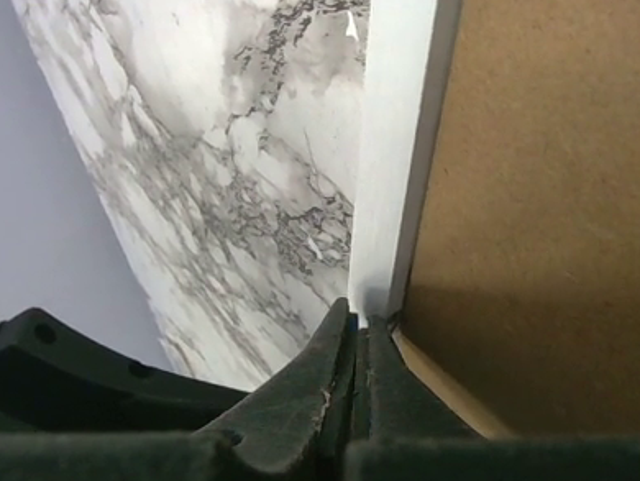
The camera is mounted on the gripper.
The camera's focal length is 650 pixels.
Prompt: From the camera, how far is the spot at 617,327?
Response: approximately 3.4 in

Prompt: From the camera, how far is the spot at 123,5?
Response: approximately 10.9 in

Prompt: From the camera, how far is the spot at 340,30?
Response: approximately 5.5 in

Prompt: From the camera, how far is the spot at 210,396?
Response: approximately 9.0 in

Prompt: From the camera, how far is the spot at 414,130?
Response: approximately 4.2 in

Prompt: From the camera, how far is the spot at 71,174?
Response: approximately 25.8 in

